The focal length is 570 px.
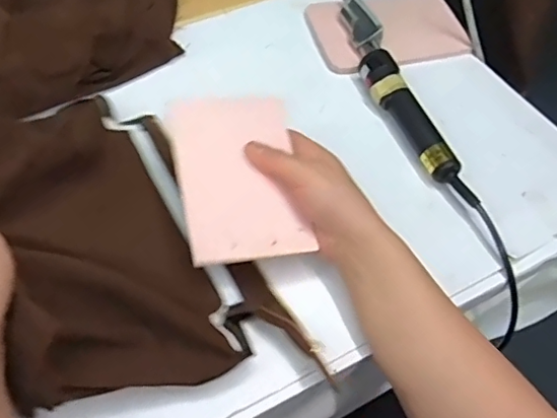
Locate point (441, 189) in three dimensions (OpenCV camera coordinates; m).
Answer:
(0.156, -0.020, 0.547)

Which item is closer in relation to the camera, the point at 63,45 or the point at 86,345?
the point at 86,345

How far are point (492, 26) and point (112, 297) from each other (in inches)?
53.00

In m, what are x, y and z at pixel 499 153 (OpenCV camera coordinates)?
(0.225, -0.057, 0.578)

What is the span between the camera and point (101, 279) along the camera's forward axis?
42.6cm

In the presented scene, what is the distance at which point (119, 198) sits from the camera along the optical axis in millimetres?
500

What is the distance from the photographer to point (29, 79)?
1.737 feet

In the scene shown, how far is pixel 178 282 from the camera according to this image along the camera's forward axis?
457 millimetres

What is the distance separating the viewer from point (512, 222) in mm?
536

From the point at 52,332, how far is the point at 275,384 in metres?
0.17

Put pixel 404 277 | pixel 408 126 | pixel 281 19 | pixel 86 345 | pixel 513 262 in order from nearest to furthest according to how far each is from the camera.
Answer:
pixel 86 345 < pixel 404 277 < pixel 513 262 < pixel 408 126 < pixel 281 19

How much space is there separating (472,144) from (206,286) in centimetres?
30.6

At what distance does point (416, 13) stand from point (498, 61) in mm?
1006

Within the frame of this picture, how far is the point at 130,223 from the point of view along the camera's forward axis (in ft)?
1.59

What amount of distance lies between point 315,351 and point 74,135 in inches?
11.21

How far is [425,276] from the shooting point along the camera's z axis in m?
0.45

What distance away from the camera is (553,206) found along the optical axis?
1.796 feet

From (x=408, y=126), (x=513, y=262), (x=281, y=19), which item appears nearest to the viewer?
(x=513, y=262)

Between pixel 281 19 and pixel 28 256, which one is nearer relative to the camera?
pixel 28 256

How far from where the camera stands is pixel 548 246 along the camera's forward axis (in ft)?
1.75

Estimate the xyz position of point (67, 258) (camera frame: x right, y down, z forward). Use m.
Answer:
(-0.158, 0.036, 0.428)

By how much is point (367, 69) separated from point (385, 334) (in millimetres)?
294

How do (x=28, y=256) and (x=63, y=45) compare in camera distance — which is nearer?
(x=28, y=256)
